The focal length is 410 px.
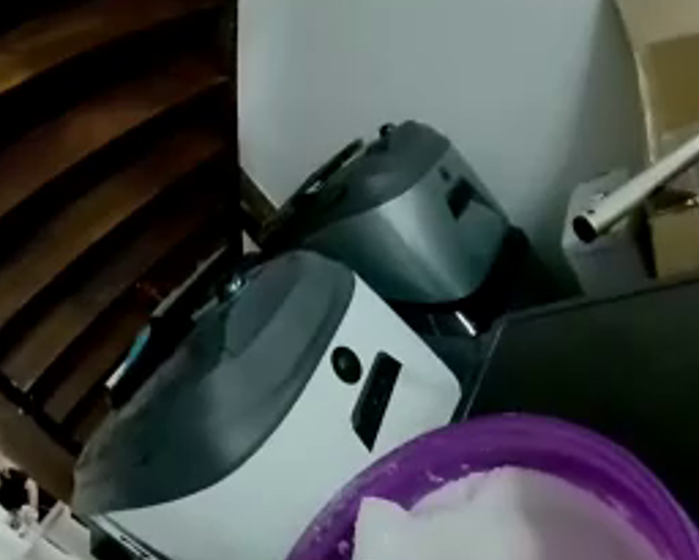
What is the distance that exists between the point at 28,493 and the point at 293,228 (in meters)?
3.84

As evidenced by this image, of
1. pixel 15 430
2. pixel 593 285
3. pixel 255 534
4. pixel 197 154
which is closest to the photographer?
pixel 255 534

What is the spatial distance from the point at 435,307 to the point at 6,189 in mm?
1122

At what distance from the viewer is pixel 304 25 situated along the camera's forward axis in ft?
4.21

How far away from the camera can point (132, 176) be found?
1347 mm

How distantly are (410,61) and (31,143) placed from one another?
109.0cm

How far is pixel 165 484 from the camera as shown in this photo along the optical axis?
1.290ft

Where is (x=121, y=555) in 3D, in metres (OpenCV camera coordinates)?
(-0.437, 0.493, 0.603)

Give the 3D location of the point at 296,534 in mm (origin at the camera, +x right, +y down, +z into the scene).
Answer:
(-64, 289, 414)

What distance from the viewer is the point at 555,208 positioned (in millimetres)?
1274

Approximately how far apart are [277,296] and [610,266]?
2.414 ft

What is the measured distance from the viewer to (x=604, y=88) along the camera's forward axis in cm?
101.4

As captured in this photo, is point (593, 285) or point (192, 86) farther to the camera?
point (192, 86)

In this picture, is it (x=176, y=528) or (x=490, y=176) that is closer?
(x=176, y=528)

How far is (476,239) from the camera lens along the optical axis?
1034mm

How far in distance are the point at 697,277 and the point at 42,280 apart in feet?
4.75

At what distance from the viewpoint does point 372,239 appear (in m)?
0.95

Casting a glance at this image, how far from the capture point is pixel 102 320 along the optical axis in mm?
1449

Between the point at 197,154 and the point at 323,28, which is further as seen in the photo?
the point at 197,154

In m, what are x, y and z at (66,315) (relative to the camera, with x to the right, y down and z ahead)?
(-0.973, 0.087, 1.277)

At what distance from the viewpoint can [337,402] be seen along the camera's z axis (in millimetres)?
493

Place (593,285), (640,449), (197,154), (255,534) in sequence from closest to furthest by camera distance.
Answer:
(640,449) → (255,534) → (593,285) → (197,154)

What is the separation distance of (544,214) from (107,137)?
1.36 m
